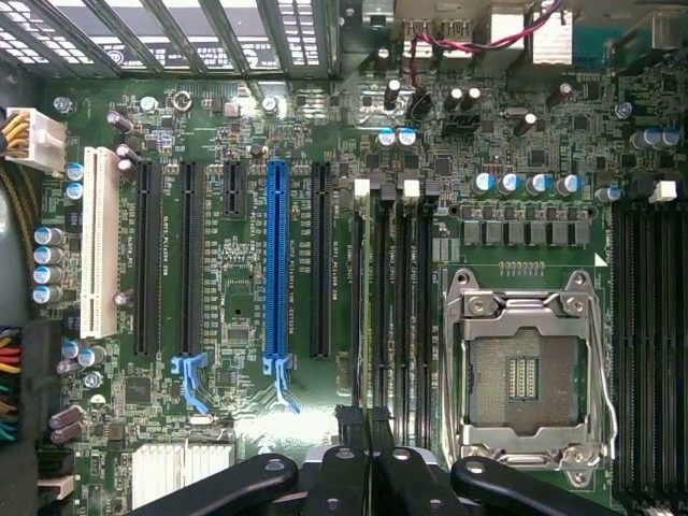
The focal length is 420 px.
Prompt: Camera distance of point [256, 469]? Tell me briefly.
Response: The distance between the lens and point [256, 469] is 90 millimeters.

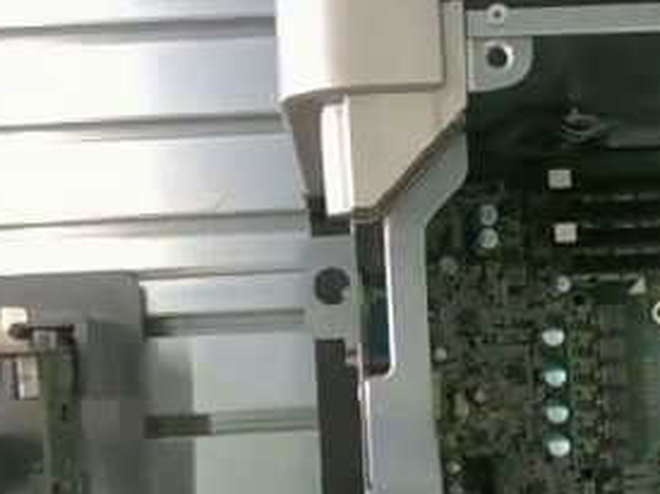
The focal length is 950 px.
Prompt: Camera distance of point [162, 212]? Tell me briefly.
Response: The distance between the lens and point [162, 212] is 388 millimeters.

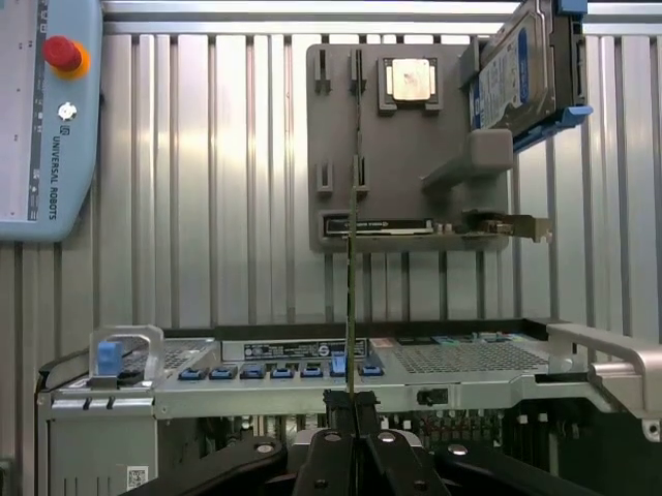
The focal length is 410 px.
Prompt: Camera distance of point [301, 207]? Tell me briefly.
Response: The distance between the lens and point [301, 207] is 424 millimeters.

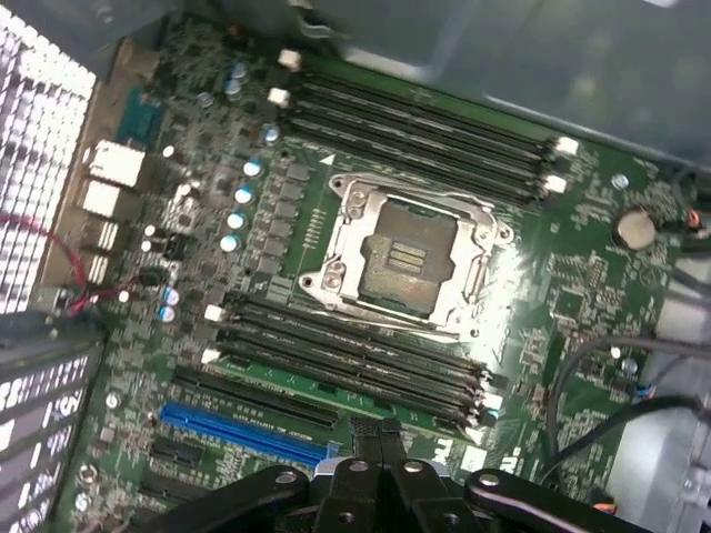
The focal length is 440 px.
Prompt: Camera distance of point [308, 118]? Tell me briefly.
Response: The distance between the lens and point [308, 118] is 236 millimeters.

